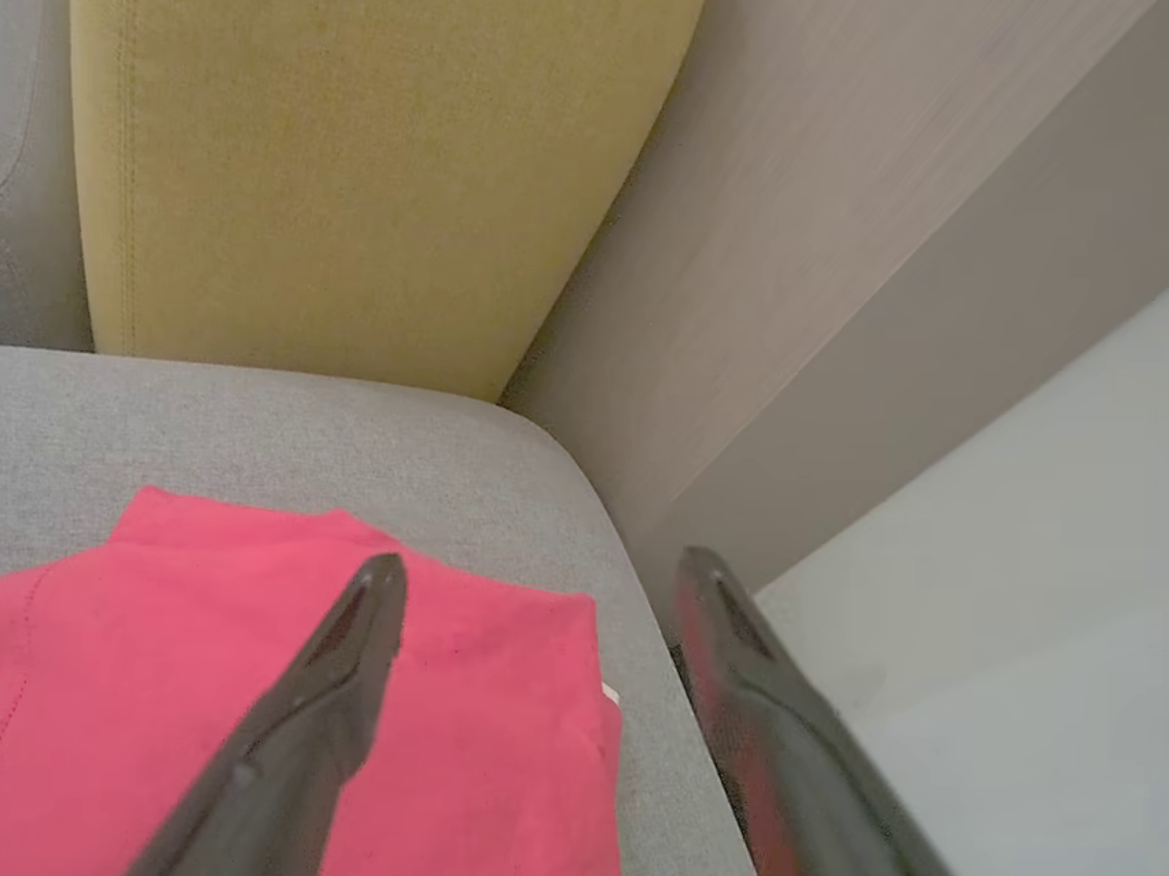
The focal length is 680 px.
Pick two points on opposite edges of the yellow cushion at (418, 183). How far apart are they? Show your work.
True span ≈ 31.3 cm
Edge pixels: (78, 183), (620, 183)
Span in the image = 620 − 78 = 542 px
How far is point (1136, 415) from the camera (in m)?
0.36
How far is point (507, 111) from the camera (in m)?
0.35
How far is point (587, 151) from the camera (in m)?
0.39
